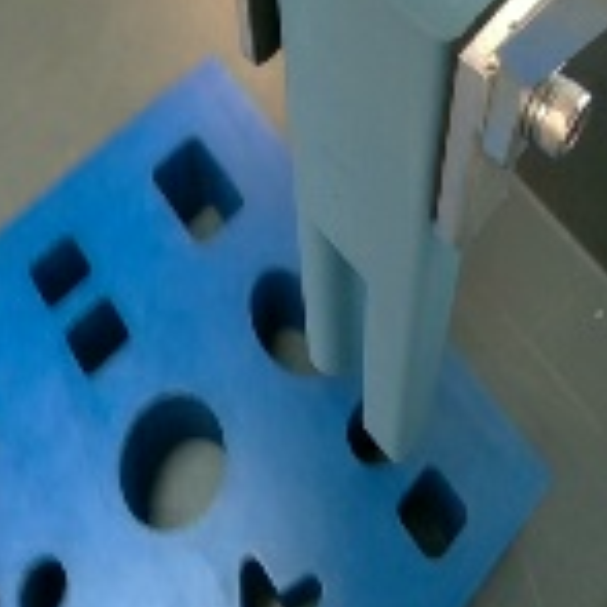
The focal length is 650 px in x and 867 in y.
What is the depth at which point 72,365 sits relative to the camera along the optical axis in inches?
11.24

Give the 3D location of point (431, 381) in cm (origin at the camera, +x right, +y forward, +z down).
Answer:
(3.9, 19.8, 1.8)

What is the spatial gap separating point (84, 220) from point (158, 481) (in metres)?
0.10

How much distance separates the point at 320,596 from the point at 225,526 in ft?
0.16

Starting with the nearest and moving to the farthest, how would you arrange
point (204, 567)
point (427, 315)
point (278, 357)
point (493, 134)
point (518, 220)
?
point (493, 134) < point (427, 315) < point (204, 567) < point (278, 357) < point (518, 220)

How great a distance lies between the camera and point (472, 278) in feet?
1.14

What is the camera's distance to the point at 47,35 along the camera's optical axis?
0.42 metres

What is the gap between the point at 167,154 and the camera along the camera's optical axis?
32.1cm

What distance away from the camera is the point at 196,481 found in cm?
31.5

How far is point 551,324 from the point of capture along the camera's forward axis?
0.34 metres

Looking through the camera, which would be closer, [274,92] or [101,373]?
[101,373]

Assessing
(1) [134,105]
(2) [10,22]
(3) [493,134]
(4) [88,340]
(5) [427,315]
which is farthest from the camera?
(2) [10,22]

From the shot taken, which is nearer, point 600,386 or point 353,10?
point 353,10

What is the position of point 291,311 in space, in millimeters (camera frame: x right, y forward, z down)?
(-6, 326, 3)

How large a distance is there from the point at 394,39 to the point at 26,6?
39.4 centimetres

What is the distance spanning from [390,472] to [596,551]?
113 mm

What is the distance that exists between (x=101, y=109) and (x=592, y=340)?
0.30 meters

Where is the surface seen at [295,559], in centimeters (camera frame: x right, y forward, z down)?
(-0.3, 25.5, 7.4)

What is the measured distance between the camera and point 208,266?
0.30m

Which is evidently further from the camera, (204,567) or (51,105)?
(51,105)

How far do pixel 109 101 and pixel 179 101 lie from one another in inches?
3.55

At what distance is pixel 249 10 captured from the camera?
141 millimetres

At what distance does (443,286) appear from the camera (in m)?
0.16
